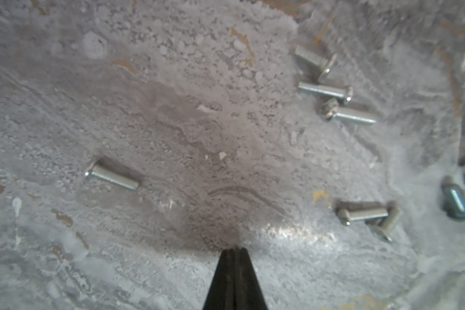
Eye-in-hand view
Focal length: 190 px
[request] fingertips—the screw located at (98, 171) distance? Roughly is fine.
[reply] 3 inches.
